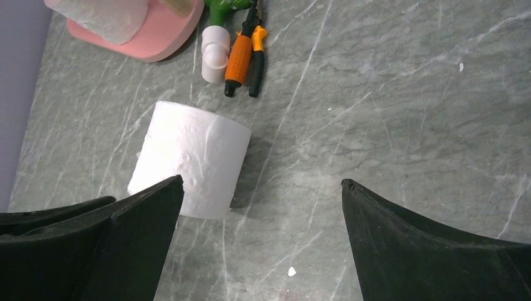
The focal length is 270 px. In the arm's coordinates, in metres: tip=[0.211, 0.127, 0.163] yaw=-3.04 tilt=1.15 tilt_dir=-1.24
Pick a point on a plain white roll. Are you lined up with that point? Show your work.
Plain white roll: pixel (196, 142)
Spot straight below the gripper: (335, 197)
Gap right in the image ≈ -0.105 m
Gap up in the image ≈ 0.049 m
Image right, in the arm's axes = (cos(yaw), sin(yaw)) = (cos(-3.04), sin(-3.04)) = (-0.995, -0.101)
Image up, in the arm's axes = (-sin(yaw), cos(yaw)) = (0.101, -0.995)
Move = gap right · image right + gap up · image up = -0.105 · (-0.995, -0.101) + 0.049 · (0.101, -0.995) = (0.109, -0.038) m
Target = tip + move = (0.211, 0.127) + (0.109, -0.038) = (0.320, 0.089) m
Distance to move = √(0.109² + (-0.038)²) = 0.115 m
Lined up (within 0.02 m)? 0.115 ≥ 0.02, so no
